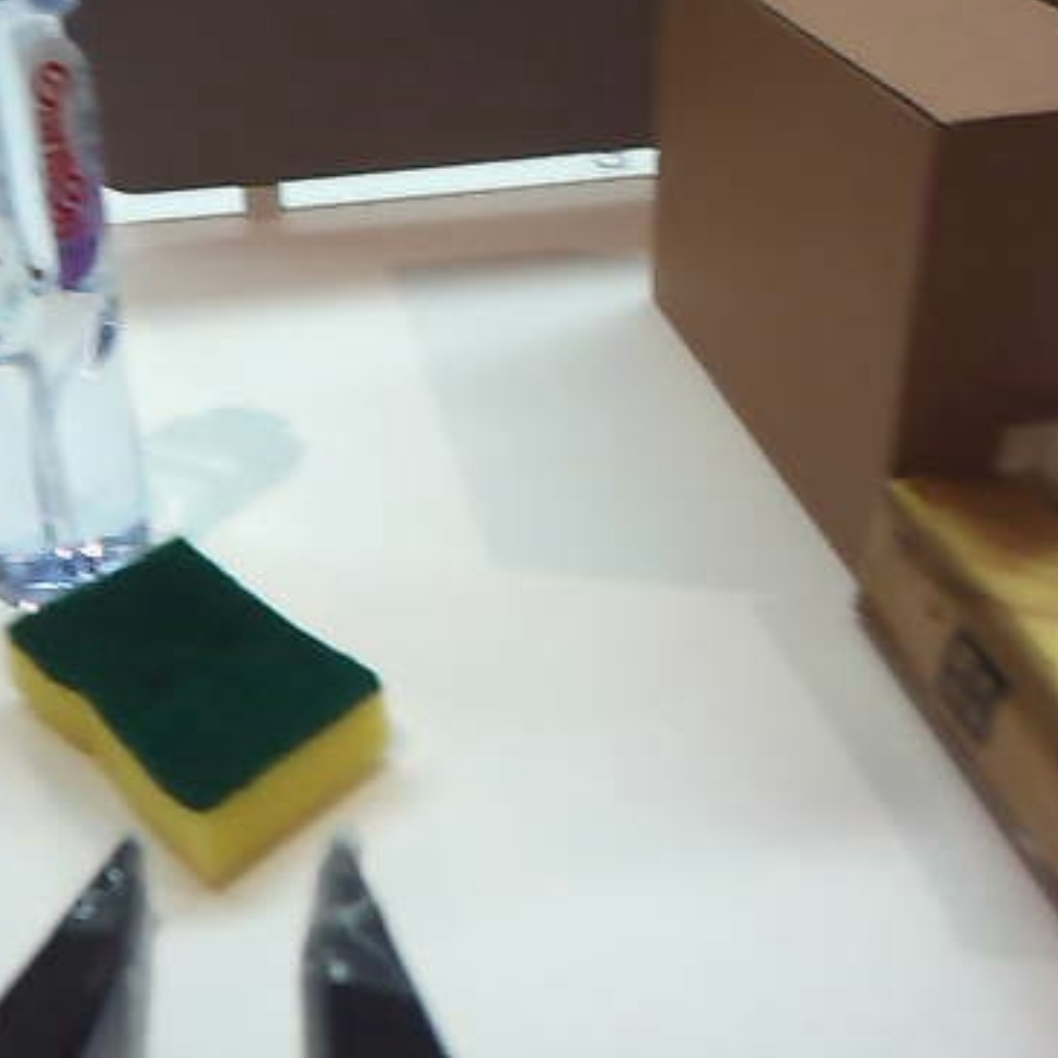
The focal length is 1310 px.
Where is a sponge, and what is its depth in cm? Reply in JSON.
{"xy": [215, 711], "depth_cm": 37.8}
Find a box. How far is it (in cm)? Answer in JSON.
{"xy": [937, 189], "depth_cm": 37.8}
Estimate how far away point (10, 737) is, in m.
0.41
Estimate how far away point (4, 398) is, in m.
0.42
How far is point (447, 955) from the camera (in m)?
0.34
